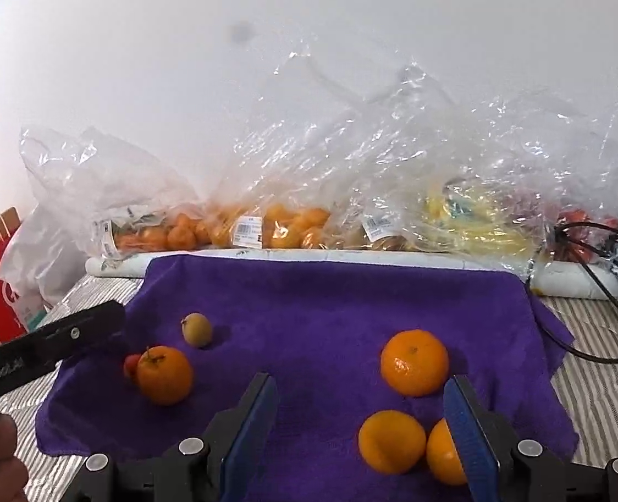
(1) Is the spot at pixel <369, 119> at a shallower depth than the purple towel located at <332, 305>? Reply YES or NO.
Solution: NO.
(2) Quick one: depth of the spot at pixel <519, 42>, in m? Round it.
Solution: Its depth is about 0.30 m.
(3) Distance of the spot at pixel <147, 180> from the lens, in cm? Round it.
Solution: About 41 cm from the camera.
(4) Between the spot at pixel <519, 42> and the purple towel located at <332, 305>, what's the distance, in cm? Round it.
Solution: They're about 38 cm apart.
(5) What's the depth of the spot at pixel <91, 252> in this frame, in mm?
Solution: Close to 446 mm.
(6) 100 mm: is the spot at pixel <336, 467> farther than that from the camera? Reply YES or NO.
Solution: YES.
